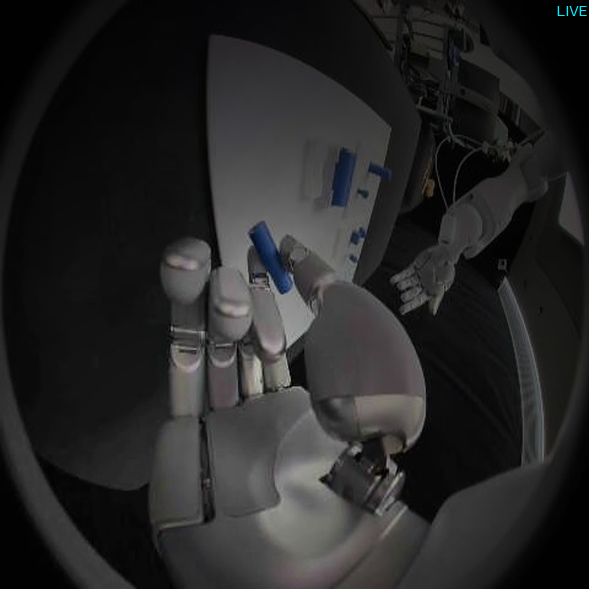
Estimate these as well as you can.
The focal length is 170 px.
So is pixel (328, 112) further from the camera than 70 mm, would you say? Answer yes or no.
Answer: yes
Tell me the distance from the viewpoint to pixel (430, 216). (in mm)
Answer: approx. 2075 mm
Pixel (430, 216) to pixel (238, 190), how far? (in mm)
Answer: approx. 3250 mm
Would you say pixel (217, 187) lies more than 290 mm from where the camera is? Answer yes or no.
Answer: no
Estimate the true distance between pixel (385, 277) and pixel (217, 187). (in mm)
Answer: approx. 1466 mm
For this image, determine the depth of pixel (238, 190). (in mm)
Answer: approx. 134 mm
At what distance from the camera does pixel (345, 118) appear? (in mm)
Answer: approx. 167 mm
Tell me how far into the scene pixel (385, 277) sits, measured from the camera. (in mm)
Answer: approx. 1283 mm
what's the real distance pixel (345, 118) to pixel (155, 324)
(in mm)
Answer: approx. 303 mm
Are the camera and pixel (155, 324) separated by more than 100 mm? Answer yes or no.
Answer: yes
